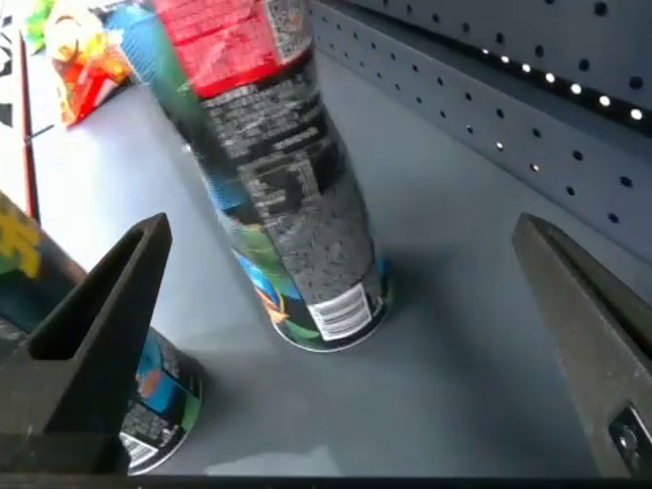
### How far do you reckon point (618, 424) is from point (197, 284)? (Unit: centimeters) Tell me briefly.
Best guess: 23.9 cm.

### Give the depth of point (371, 197) relative to the camera. (Unit: centimeters) Answer in a sentence.
The camera is 29.0 cm from point (371, 197).

### Is point (632, 420) farther from the camera than point (133, 106), or is it the other way around? Answer in a sentence.
I'd go with point (133, 106).

